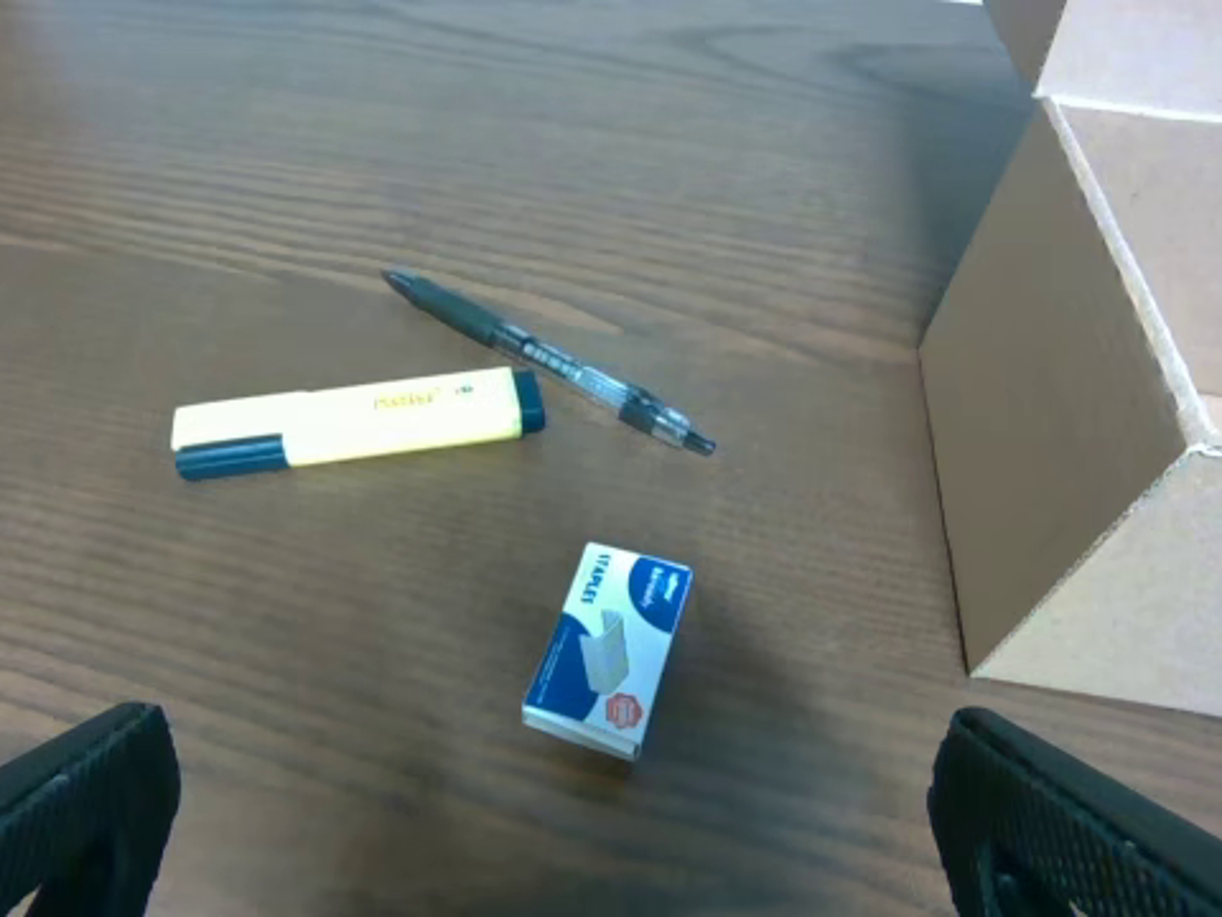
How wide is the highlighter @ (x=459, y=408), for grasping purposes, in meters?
0.022 meters
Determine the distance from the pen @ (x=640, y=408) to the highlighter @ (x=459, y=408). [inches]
2.4 inches
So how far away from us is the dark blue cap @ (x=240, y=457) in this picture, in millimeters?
257 millimeters
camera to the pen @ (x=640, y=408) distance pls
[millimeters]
279 millimeters
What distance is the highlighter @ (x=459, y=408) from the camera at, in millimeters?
267 millimeters
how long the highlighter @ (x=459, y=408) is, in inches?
4.6 inches
